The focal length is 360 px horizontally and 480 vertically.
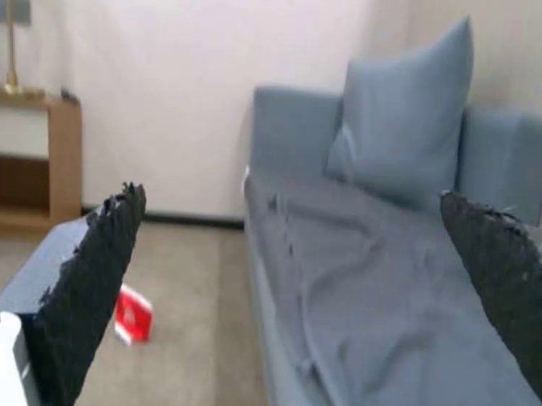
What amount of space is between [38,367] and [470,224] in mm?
118

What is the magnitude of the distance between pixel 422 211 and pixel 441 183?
89 mm

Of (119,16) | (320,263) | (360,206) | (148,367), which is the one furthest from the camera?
(119,16)

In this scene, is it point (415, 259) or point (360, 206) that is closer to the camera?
point (415, 259)

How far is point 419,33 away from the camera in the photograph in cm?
173.7

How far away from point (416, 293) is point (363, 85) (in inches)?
40.77

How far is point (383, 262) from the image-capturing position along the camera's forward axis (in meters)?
0.74

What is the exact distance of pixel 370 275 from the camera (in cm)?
67.2

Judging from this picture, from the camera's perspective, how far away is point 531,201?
1036 millimetres

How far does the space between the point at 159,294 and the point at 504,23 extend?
138.7 centimetres

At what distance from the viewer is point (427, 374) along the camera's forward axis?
1.441 feet

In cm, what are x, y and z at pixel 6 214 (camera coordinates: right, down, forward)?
(-112.3, 3.8, 146.7)

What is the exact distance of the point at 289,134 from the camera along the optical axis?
1.67 m

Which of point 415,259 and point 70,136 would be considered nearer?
point 415,259

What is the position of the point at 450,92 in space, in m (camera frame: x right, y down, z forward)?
(0.571, -0.264, 1.134)

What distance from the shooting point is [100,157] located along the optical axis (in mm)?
1729

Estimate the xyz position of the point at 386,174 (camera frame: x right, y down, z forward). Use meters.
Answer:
(0.416, -0.078, 1.286)

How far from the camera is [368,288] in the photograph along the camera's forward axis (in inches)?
24.32

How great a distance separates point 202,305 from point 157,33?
3.417 feet

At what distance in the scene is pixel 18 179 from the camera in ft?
5.40

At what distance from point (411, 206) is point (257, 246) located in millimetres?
601

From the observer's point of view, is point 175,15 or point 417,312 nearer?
point 417,312

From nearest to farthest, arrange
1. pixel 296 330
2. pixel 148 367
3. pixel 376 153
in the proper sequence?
pixel 296 330
pixel 148 367
pixel 376 153
